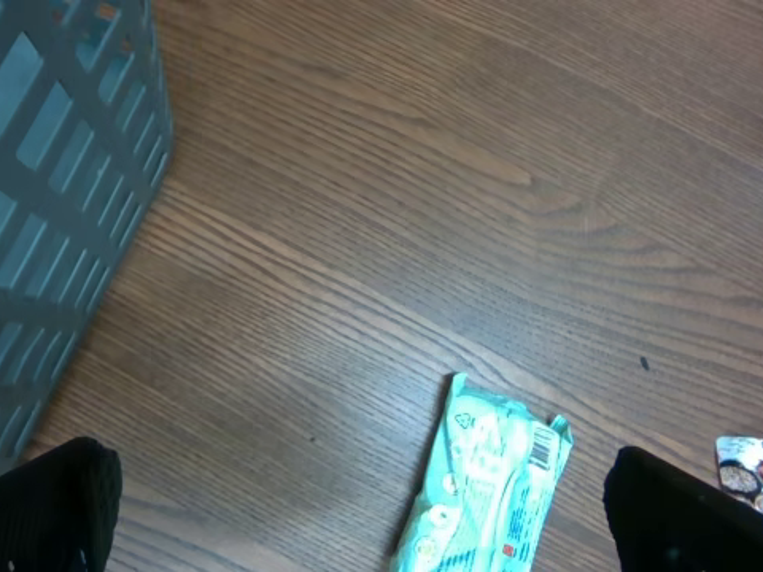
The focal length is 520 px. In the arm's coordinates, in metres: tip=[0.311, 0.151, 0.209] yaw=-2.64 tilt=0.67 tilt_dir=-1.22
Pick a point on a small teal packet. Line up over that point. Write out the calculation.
Small teal packet: pixel (498, 459)
Where the gripper would land: (309, 417)
Error right in the image ≈ 0.106 m
Error up in the image ≈ -0.023 m
Image right, in the arm's axes = (cos(yaw), sin(yaw)) = (cos(-2.64), sin(-2.64)) = (-0.877, -0.481)
Image up, in the arm's axes = (-sin(yaw), cos(yaw)) = (0.481, -0.877)
Move = error right * image right + error up * image up = 0.106 * (-0.877, -0.481) + (-0.023) * (0.481, -0.877) = (-0.104, -0.031) m
New position = tip + move = (0.311, 0.151) + (-0.104, -0.031) = (0.207, 0.120) m
Distance to move = sqrt((-0.104)^2 + (-0.031)^2) = 0.109 m
Lined up before the move (within 0.02 m)? 0.109 >= 0.02, so no
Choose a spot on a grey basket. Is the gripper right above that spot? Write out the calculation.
Grey basket: pixel (10, 113)
Where the gripper would land: (309, 417)
Error right in the image ≈ -0.089 m
Error up in the image ≈ 0.087 m
Image right, in the arm's axes = (cos(yaw), sin(yaw)) = (cos(-2.64), sin(-2.64)) = (-0.877, -0.481)
Image up, in the arm's axes = (-sin(yaw), cos(yaw)) = (0.481, -0.877)
Move = error right * image right + error up * image up = -0.089 * (-0.877, -0.481) + 0.087 * (0.481, -0.877) = (0.120, -0.033) m
New position = tip + move = (0.311, 0.151) + (0.120, -0.033) = (0.431, 0.118) m
Distance to move = sqrt(0.120^2 + (-0.033)^2) = 0.124 m
Lined up (within 0.02 m)? 0.124 >= 0.02, so no
